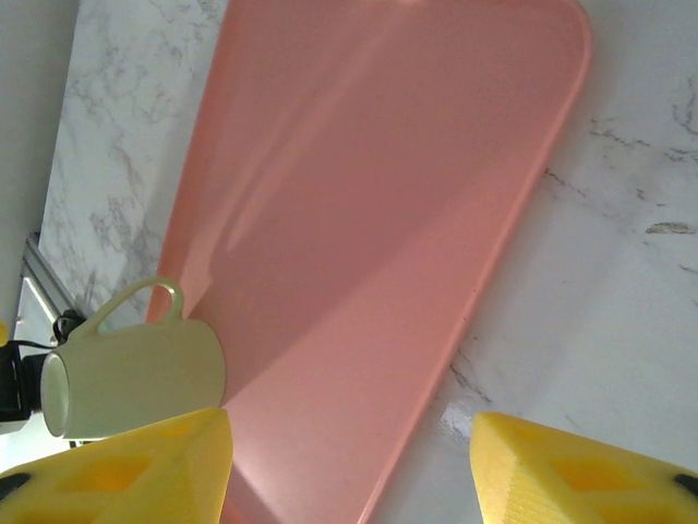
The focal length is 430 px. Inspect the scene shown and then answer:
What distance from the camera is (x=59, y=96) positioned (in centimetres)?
60.4

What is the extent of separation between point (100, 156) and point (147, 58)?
0.446 ft

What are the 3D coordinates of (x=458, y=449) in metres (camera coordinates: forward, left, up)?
(0.215, -0.055, -0.092)

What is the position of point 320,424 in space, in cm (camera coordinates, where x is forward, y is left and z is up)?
(27.0, 1.8, -10.0)

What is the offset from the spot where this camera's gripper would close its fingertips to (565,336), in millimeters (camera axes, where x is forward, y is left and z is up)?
(92, -93, 5)

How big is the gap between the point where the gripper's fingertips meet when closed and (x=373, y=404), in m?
0.159

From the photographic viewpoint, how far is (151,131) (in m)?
0.421

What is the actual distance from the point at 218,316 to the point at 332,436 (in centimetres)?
13.6

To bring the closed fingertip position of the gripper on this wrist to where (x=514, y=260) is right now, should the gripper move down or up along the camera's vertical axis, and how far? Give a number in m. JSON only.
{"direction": "up", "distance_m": 0.038}

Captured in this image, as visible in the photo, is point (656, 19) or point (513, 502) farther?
point (656, 19)

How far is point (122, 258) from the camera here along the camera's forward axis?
0.455m

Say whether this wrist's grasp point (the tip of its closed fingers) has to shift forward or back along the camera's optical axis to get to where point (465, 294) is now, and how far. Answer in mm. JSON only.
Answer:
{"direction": "forward", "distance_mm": 118}

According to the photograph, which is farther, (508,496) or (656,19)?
(656,19)

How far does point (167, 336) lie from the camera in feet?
1.045

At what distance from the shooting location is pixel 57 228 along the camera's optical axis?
0.581 m

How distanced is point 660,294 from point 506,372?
7.1 centimetres

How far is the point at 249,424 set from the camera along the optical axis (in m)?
0.315

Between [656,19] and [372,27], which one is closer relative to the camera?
[656,19]

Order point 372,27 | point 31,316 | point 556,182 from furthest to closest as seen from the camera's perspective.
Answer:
1. point 31,316
2. point 372,27
3. point 556,182

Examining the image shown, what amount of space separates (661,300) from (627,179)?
50 mm

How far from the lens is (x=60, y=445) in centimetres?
55.5

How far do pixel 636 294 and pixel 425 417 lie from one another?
0.381 ft

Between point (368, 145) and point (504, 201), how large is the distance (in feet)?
0.292

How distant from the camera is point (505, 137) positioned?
0.200 metres

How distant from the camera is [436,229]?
0.728 ft

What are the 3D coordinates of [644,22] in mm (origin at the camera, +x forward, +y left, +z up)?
(169, -117, 97)

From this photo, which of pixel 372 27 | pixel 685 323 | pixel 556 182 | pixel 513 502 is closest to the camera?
pixel 513 502
